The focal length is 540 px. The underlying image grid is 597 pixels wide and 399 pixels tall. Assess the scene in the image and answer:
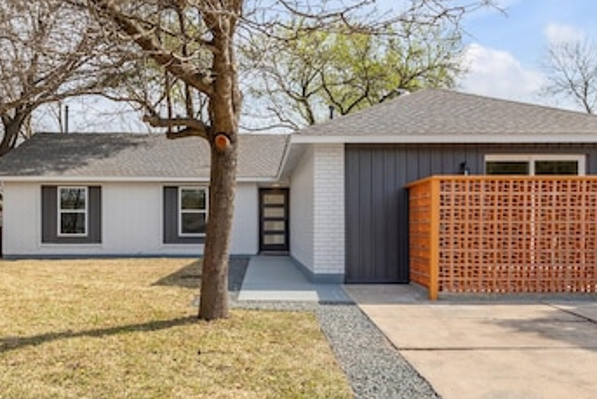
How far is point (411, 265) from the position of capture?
9.11 m

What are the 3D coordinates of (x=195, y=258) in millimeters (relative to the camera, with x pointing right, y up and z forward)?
(-2976, -1727, 15302)

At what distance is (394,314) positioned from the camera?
260 inches

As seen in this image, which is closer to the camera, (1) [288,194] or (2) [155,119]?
(2) [155,119]

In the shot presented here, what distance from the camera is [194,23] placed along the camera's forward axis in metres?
5.85

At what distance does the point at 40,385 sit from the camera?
371cm

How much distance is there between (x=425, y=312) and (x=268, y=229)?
33.5ft

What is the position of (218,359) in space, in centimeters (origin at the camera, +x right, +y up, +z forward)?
(-68, -136, 446)

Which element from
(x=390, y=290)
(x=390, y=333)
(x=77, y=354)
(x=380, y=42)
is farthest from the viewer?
(x=390, y=290)

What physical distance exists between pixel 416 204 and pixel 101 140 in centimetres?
1275

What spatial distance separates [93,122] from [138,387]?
17.7 m

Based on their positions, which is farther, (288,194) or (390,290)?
(288,194)

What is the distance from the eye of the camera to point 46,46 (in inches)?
200

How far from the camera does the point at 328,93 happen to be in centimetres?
2433

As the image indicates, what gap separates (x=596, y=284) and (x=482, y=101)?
4.22 meters

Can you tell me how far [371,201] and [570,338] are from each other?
431 centimetres

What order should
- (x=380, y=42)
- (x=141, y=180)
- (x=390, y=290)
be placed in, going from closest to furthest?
(x=380, y=42) → (x=390, y=290) → (x=141, y=180)

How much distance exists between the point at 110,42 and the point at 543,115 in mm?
7786

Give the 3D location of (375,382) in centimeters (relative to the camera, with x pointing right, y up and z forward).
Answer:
(56, -136, 397)

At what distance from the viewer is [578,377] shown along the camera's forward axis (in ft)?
13.6

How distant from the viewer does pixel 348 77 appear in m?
24.1

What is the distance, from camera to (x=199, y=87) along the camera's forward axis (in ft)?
18.6
